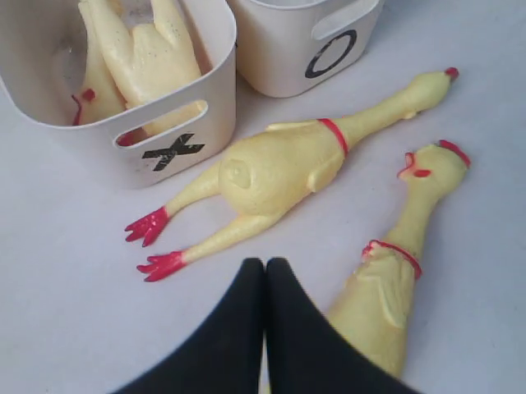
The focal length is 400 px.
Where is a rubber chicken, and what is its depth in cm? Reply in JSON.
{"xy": [273, 168], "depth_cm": 34.8}
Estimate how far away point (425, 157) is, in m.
0.40
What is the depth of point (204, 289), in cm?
37.8
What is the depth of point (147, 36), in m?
0.39
